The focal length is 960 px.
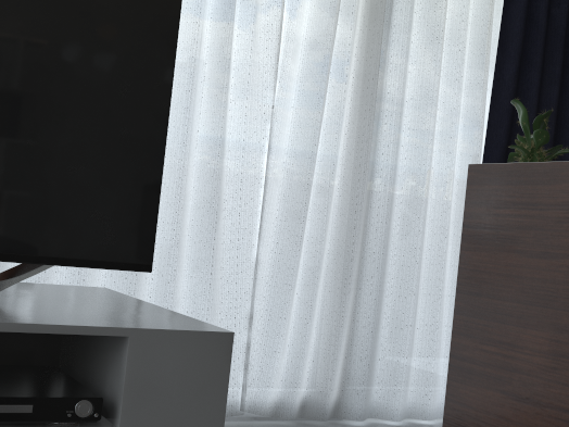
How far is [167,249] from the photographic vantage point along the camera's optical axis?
3.31 metres

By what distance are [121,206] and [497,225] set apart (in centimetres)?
131

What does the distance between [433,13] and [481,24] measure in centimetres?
24

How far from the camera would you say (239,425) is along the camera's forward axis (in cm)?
343

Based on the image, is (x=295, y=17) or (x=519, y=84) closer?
(x=295, y=17)

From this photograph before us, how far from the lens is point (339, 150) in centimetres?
360

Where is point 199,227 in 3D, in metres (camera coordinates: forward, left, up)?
(3.36, 0.29, -0.05)

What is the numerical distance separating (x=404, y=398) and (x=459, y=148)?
1.02 metres

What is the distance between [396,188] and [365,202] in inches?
7.7

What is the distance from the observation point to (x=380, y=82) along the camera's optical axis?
360cm

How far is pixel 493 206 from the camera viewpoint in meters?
2.81

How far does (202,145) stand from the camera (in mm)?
3369

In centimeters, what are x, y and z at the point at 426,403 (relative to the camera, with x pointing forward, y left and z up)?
(376, -56, -75)

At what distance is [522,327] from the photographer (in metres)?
2.63

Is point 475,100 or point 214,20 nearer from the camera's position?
point 214,20

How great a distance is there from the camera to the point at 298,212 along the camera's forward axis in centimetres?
348

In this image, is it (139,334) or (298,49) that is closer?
(139,334)

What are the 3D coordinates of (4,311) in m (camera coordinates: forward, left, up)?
(1.76, 0.49, -0.17)

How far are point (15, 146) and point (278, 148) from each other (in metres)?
1.75

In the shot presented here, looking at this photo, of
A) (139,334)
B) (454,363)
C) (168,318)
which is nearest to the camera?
(139,334)

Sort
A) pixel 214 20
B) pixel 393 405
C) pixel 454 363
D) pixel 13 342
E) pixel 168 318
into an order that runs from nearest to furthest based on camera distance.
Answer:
pixel 168 318 < pixel 13 342 < pixel 454 363 < pixel 214 20 < pixel 393 405

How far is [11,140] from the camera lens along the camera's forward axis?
1.79 meters

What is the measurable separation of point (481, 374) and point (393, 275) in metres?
0.99
